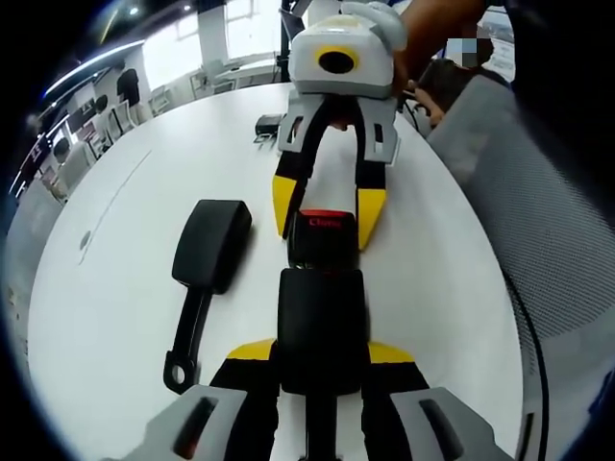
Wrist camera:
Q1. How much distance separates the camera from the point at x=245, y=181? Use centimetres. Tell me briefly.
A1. I'd estimate 21.3 cm.

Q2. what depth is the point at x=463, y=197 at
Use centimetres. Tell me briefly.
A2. Roughly 20.7 cm.

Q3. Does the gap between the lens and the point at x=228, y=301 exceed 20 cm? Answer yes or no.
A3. No.

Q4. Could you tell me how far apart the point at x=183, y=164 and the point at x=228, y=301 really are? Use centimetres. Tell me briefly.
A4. About 24.9 cm, straight-line.

